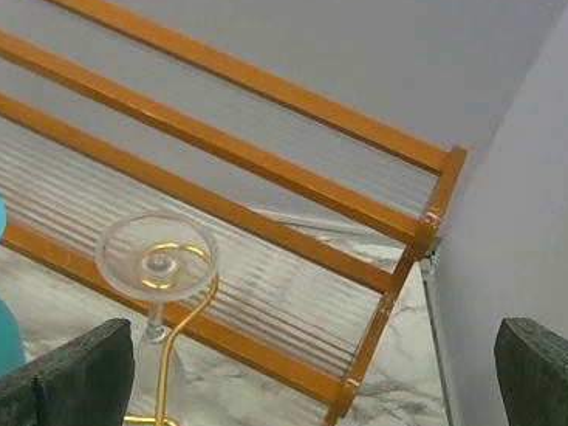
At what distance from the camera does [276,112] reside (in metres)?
0.45

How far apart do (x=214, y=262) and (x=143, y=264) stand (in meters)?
0.04

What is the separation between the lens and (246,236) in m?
0.60

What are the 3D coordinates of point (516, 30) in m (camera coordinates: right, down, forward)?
(0.246, -0.194, 0.637)

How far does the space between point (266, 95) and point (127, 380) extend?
335 millimetres

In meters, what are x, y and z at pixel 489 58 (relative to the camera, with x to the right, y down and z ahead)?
(0.226, -0.169, 0.660)

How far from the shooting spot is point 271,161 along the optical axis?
39.4 centimetres

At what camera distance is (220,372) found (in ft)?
2.00

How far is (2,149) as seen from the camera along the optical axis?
2.005 feet

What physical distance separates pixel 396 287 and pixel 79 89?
0.27 metres

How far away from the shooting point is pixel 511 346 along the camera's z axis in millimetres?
131

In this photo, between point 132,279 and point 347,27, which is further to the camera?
point 347,27

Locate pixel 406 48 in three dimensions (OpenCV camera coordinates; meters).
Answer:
(0.132, -0.175, 0.656)

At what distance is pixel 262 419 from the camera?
0.58 metres

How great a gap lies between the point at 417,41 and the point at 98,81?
0.36 m

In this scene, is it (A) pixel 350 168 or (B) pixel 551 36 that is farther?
(B) pixel 551 36

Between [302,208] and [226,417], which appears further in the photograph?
[302,208]

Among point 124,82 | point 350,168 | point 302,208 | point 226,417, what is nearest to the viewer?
point 350,168

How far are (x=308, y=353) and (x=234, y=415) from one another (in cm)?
14.6

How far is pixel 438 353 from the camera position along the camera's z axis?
0.68 meters

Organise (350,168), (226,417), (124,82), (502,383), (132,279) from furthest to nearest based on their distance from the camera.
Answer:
(226,417) > (124,82) > (350,168) > (132,279) > (502,383)

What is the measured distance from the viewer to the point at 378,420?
1.971 feet

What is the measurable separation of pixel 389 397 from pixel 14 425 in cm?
57.4
